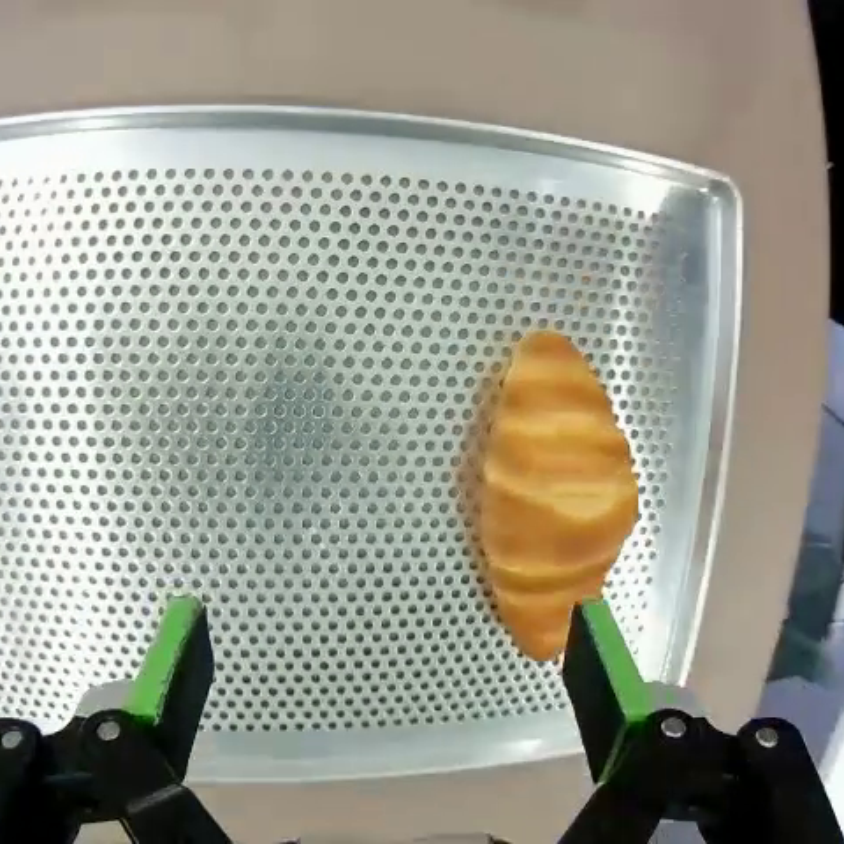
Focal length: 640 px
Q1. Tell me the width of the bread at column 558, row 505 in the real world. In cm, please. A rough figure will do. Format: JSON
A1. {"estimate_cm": 6}

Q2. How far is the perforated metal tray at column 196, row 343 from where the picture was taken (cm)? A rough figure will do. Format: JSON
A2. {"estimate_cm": 25}

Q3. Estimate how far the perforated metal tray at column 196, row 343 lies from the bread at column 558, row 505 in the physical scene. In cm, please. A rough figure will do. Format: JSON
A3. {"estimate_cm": 16}

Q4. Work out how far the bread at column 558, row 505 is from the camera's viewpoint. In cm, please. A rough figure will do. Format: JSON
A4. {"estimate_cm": 24}

